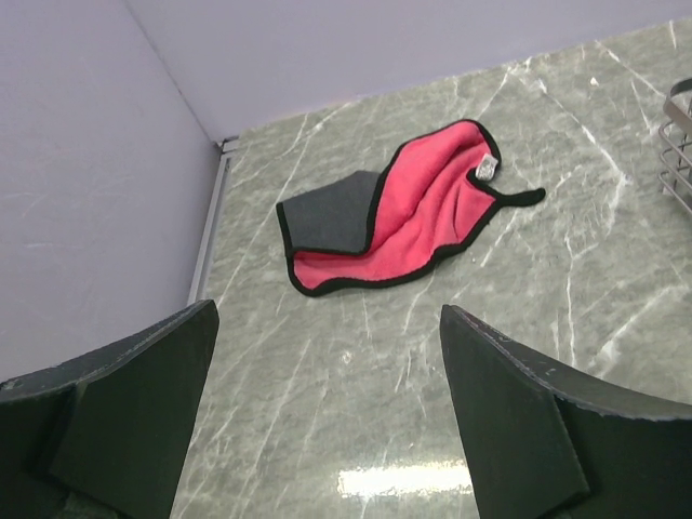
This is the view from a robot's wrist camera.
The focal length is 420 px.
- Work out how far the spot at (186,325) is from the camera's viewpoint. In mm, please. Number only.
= 122
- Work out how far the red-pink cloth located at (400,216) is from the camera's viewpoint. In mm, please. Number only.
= 468
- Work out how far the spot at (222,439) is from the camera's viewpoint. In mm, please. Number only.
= 388
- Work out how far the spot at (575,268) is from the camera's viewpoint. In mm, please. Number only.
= 392
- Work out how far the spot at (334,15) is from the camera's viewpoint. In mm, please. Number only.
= 556
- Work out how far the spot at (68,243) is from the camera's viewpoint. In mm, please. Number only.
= 381
